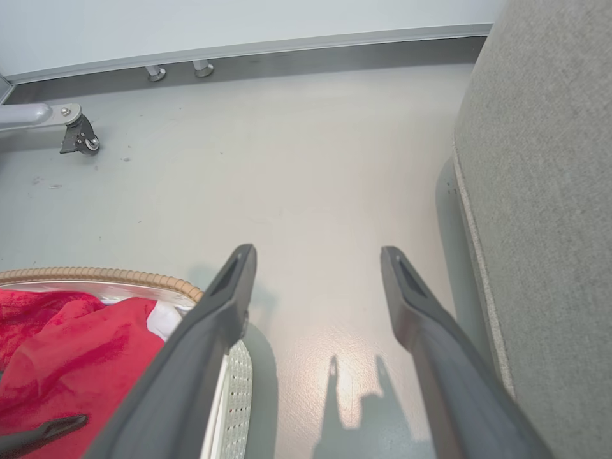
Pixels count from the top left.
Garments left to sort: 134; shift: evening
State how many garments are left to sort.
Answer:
134 garments
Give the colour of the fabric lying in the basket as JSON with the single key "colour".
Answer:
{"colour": "red"}
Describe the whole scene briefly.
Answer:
A gripper's two grey fingers are open above a smooth, pale floor. A white basket with a woven-looking rim holds red fabric at the lower left, and a large grey fabric-covered object stands on the right. A white panel runs along the top, with a caster on a metal leg near the left edge.
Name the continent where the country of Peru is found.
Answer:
South America
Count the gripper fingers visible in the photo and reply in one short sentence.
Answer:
There are two gripper fingers.
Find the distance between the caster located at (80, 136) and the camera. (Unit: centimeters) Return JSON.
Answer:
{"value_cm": 51.5}
